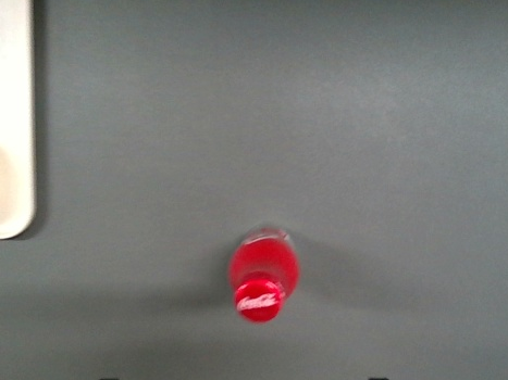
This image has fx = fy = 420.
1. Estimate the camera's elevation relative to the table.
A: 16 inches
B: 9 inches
A: 16 inches
